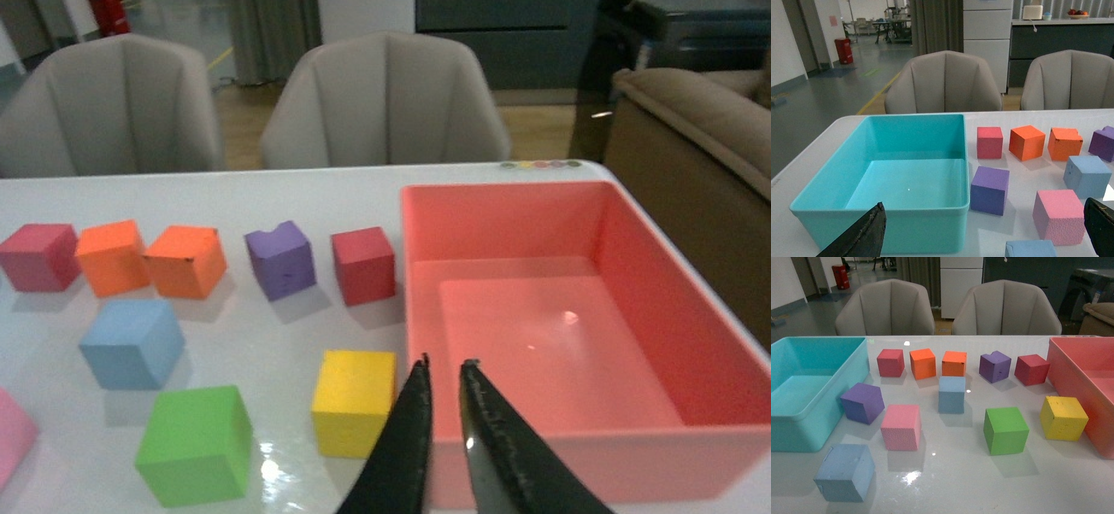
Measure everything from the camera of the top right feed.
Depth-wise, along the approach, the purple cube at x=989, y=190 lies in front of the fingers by 9 inches.
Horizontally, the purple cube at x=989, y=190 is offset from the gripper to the right.
